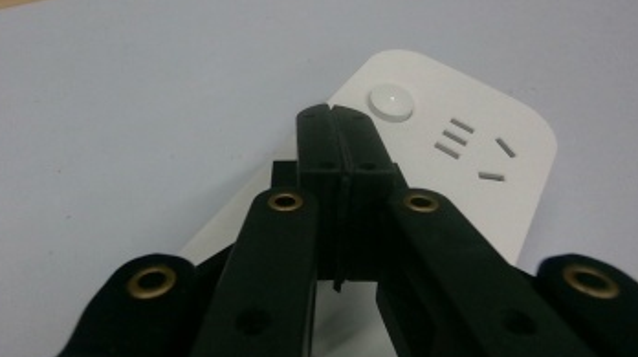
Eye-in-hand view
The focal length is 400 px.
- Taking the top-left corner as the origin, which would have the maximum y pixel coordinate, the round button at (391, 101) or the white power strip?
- The white power strip
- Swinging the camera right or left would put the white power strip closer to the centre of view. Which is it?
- Right
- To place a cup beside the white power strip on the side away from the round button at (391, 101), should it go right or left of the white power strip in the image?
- Right
